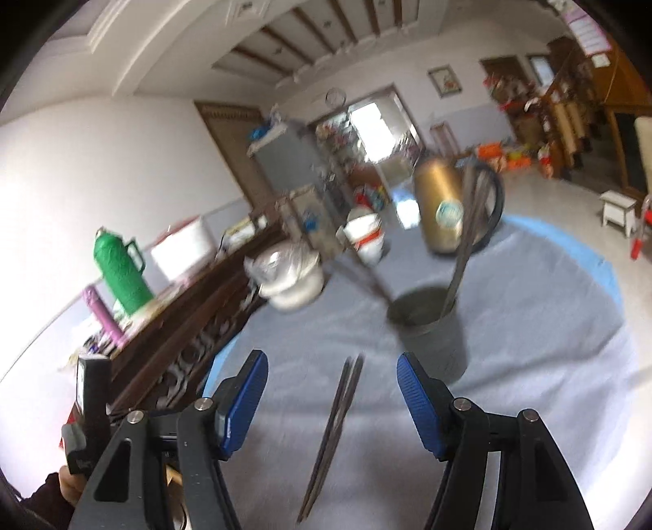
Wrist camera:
Distance to the spot at (165,395) exceeds distance to the spot at (490,276) by how much (inches)?
Answer:
roughly 3.7 inches
Camera-to-dark grey cup near (431,330) range (inches)?
Answer:
roughly 8.7 inches
Looking at this photo, what's the depth of the spot at (324,451) (inches)?
Answer:
roughly 10.0 inches
